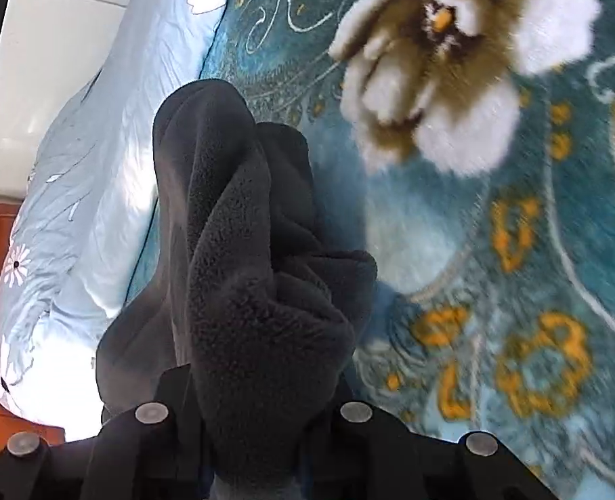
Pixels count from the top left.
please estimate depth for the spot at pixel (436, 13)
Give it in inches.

6.9 in

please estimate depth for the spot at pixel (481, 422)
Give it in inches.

5.7 in

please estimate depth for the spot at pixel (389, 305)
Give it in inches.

7.6 in

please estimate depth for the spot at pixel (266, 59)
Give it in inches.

13.2 in

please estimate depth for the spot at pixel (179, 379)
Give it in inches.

3.6 in

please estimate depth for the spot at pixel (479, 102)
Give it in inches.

6.1 in

